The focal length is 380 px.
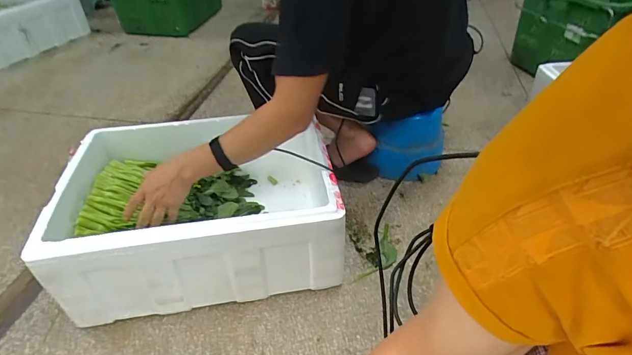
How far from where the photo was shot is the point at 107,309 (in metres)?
0.788

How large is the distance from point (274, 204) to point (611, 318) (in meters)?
0.922

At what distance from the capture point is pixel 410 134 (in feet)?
3.543

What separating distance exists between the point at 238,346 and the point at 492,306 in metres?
0.664

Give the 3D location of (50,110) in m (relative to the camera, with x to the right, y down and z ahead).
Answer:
(-1.109, -0.280, 1.614)

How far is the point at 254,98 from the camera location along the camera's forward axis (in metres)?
1.164

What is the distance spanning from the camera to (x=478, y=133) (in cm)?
126.7

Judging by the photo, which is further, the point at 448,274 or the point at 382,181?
the point at 382,181

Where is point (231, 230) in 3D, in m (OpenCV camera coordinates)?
(-0.156, 0.097, 0.706)

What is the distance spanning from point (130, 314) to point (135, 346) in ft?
0.219

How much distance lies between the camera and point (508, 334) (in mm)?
223

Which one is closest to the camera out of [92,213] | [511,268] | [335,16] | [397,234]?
[511,268]

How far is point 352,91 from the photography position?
0.925 meters

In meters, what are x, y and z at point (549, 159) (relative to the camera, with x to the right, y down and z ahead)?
(0.099, -0.008, 0.163)

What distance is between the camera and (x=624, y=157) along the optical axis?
0.458 ft

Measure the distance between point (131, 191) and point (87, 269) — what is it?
0.264 m

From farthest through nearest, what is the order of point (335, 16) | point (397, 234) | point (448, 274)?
point (397, 234) > point (335, 16) > point (448, 274)

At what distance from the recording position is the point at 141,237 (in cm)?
68.7

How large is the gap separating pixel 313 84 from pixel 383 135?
0.422 metres

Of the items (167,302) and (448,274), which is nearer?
(448,274)

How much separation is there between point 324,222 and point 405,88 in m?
0.396

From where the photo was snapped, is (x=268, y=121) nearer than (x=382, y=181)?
Yes

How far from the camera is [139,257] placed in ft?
2.327
